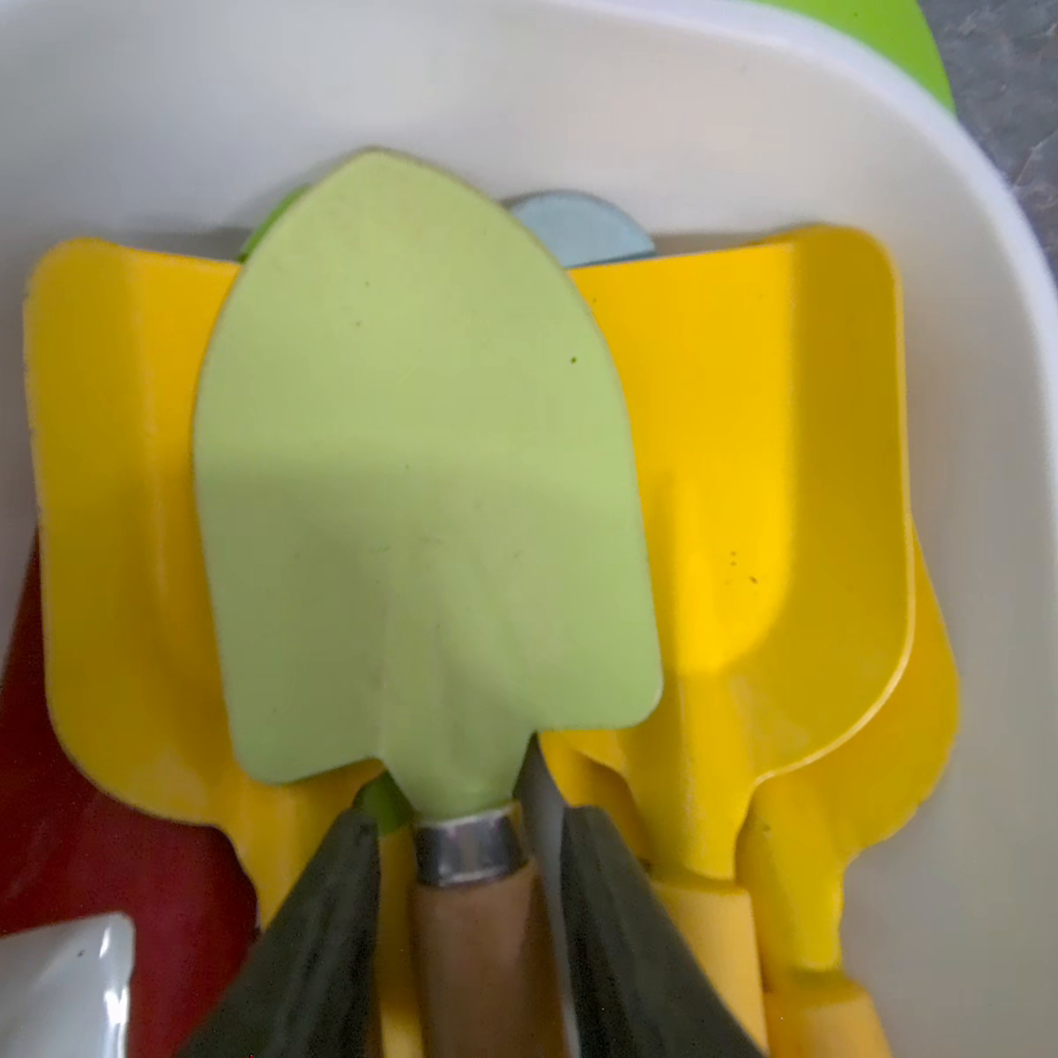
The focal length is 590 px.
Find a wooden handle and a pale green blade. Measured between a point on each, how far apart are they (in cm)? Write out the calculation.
Wooden handle: pixel (483, 931), depth: about 8.4 cm
Pale green blade: pixel (425, 531), depth: about 9.1 cm
Offset in the image plane: about 5.4 cm
Depth offset = 9.1 - 8.4 = 0.7 cm
Straight-line distance = sqrt(offset in the image plane^2 + depth offset^2) = sqrt(5.4^2 + 0.7^2) = 5.4 cm
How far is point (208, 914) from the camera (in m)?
0.090
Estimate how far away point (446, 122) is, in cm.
8.8
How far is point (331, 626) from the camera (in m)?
0.089
